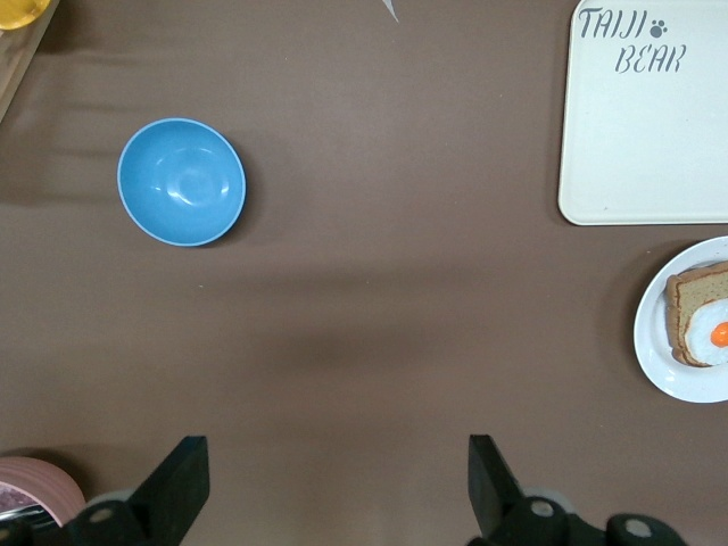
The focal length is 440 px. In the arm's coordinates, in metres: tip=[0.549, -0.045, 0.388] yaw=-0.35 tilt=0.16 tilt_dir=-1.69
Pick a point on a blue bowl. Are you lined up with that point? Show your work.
Blue bowl: pixel (180, 176)
Spot straight below the gripper: (347, 253)
Error right in the picture ≈ -0.189 m
Error up in the picture ≈ 0.097 m
Picture right, in the arm's axes = (cos(yaw), sin(yaw)) = (cos(-0.35), sin(-0.35)) = (0.939, -0.343)
Picture up, in the arm's axes = (-sin(yaw), cos(yaw)) = (0.343, 0.939)
Move = error right × picture right + error up × picture up = -0.189 × (0.939, -0.343) + 0.097 × (0.343, 0.939) = (-0.144, 0.156) m
Goal = tip + move = (0.549, -0.045) + (-0.144, 0.156) = (0.405, 0.111) m
Length of the move = √((-0.144)² + 0.156²) = 0.212 m
Lined up (within 0.02 m)? 0.212 ≥ 0.02, so no
